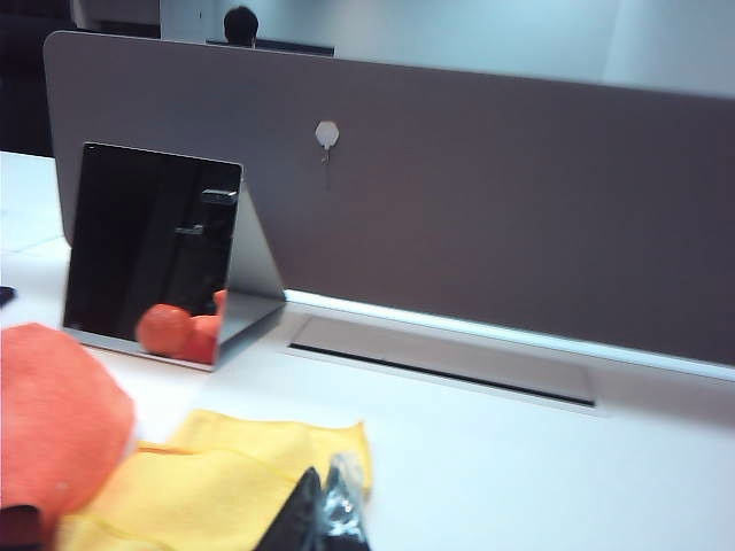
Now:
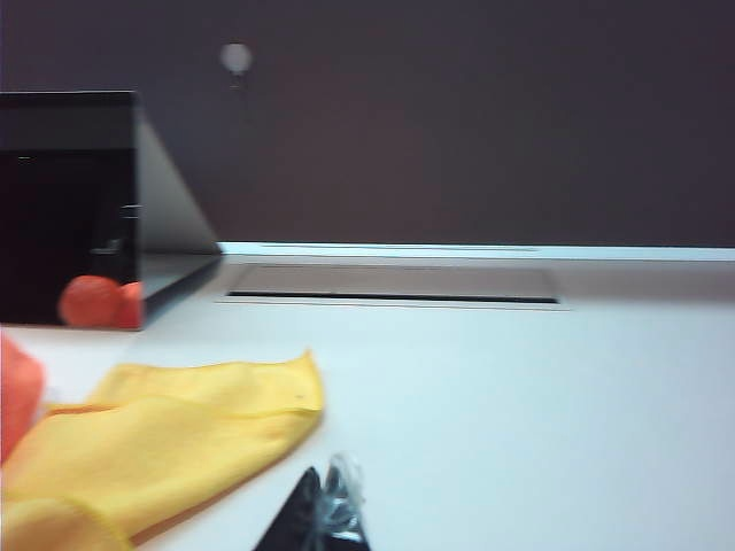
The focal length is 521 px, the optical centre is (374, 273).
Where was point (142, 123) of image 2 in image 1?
[244, 190]
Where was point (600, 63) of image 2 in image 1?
[664, 187]
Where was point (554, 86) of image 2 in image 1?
[617, 201]
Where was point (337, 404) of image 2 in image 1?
[382, 481]
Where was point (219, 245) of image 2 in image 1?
[285, 292]
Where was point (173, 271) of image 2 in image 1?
[245, 315]
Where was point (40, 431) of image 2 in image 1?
[131, 467]
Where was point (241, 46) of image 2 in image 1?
[332, 124]
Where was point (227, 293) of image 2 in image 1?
[289, 344]
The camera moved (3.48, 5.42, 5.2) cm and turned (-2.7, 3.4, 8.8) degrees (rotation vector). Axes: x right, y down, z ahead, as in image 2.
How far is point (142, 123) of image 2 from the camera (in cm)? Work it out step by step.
Same point in image 1: (244, 190)
Lens distortion: small
Corrected for the turn = (244, 190) rotated by (2.7, -3.4, -8.8) degrees = (196, 187)
Disparity in y = 187 − 123 = 64 px
Pixels from centre = 187 − 273 = -86 px
Depth = (focal length × move down − pixels from centre × move ahead) / disparity = (521 × 5.42 − (-86) × 5.2) / 64 = (2823.82 − (-447.2)) / 64 = 3271.02 / 64 = 51.1 cm
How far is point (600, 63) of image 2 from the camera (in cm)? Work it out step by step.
Same point in image 1: (664, 187)
Lens distortion: small
Corrected for the turn = (664, 187) rotated by (2.7, -3.4, -8.8) degrees = (610, 124)
Disparity in y = 124 − 63 = 61 px
Pixels from centre = 124 − 273 = -149 px
Depth = (focal length × move down − pixels from centre × move ahead) / disparity = (521 × 5.42 − (-149) × 5.2) / 61 = (2823.82 − (-774.8)) / 61 = 3598.62 / 61 = 59.0 cm
